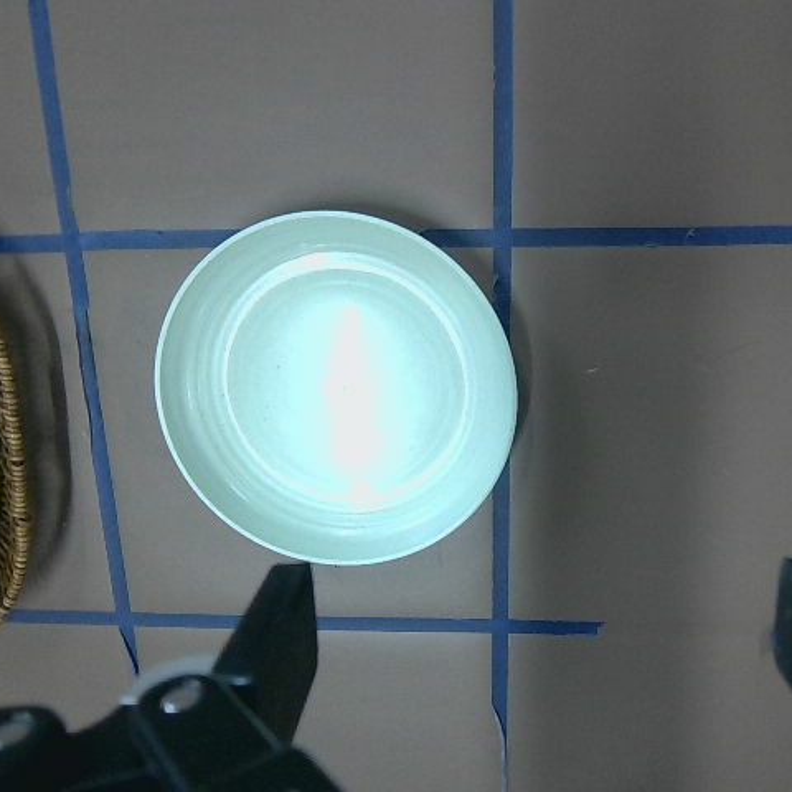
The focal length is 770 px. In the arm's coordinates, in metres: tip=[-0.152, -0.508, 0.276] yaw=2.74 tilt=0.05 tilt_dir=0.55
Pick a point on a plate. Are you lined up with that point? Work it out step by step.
Plate: pixel (337, 372)
Going straight down, the gripper lands at: (533, 342)
Offset right in the image ~ -0.110 m
Offset up in the image ~ -0.014 m
Image right, in the arm's axes = (cos(yaw), sin(yaw)) = (cos(2.74), sin(2.74)) = (-0.920, 0.391)
Image up, in the arm's axes = (-sin(yaw), cos(yaw)) = (-0.391, -0.920)
Move = offset right * image right + offset up * image up = -0.110 * (-0.920, 0.391) + (-0.014) * (-0.391, -0.920) = (0.107, -0.030) m
Goal = tip + move = (-0.152, -0.508) + (0.107, -0.030) = (-0.045, -0.538) m
Length of the move = sqrt(0.107**2 + (-0.030)**2) = 0.111 m
Lined up (within 0.02 m)? 0.111 >= 0.02, so no
